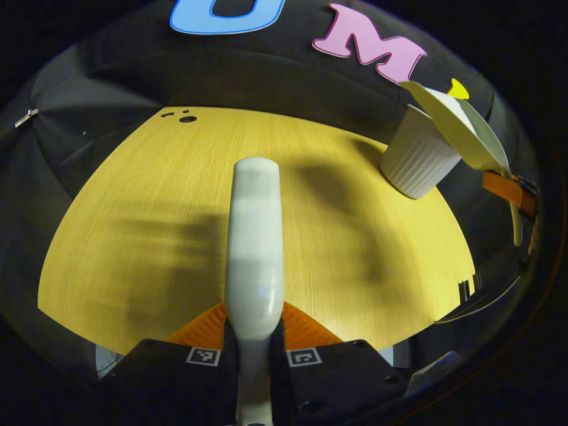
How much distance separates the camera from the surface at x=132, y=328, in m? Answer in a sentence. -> The surface at x=132, y=328 appears at a camera distance of 0.13 m.
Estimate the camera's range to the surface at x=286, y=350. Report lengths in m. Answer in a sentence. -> The distance between the lens and the surface at x=286, y=350 is 0.07 m.
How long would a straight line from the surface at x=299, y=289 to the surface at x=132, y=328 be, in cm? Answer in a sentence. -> The vector from the surface at x=299, y=289 to the surface at x=132, y=328 has a length of 23 cm.
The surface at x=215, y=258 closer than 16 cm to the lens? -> No.
